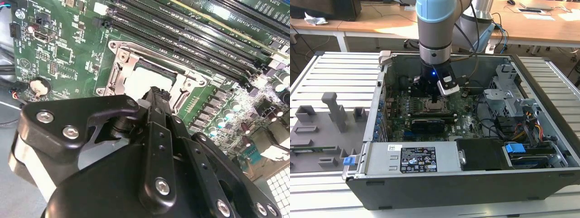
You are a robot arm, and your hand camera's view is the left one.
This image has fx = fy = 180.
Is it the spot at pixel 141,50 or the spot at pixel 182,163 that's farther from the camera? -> The spot at pixel 141,50 lies farther out.
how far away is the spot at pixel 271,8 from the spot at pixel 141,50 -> About 10.7 cm, straight-line.
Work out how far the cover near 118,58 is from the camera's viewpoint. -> It's roughly 17.0 cm from the lens.
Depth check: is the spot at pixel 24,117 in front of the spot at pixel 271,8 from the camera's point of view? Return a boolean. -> true
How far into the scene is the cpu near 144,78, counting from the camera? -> Depth: 17.7 cm.
